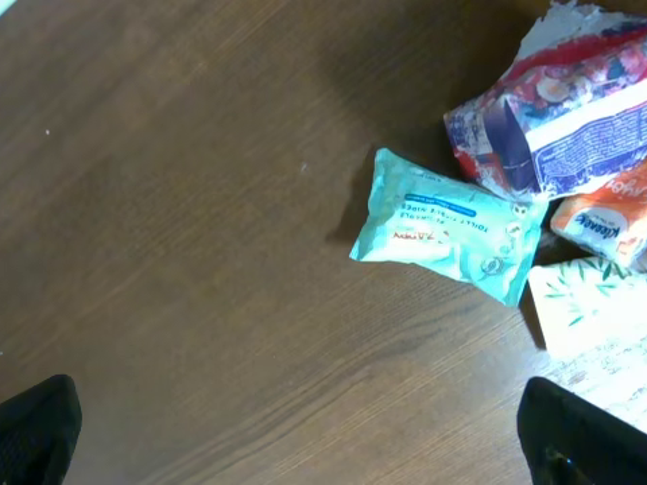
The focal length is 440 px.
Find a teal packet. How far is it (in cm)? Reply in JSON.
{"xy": [440, 227], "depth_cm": 30.4}
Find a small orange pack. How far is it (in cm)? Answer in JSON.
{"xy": [611, 220], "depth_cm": 28.0}
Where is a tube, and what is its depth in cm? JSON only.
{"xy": [596, 297], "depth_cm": 29.4}
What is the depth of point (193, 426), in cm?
36.7
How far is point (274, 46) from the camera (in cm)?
34.3
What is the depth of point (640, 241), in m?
0.276
